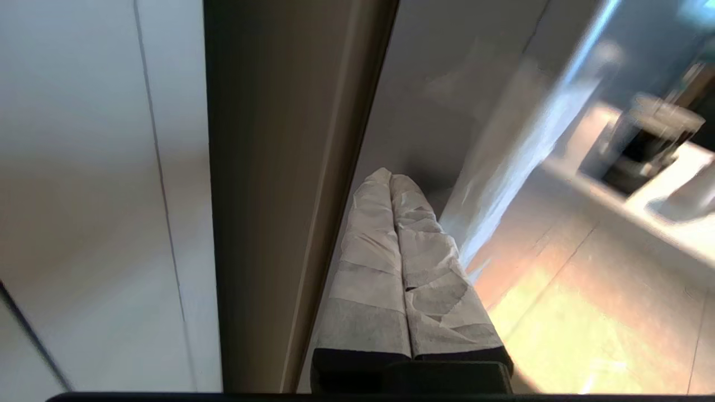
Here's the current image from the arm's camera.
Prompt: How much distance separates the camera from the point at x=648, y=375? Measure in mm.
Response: 1413mm

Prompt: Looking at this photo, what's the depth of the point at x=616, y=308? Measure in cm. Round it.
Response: 164cm

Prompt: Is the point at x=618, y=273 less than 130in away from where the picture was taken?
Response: yes

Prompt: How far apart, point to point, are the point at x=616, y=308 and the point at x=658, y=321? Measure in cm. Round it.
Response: 18cm

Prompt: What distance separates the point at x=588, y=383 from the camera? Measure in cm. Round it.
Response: 135cm

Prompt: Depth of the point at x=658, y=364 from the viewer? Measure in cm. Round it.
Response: 145cm

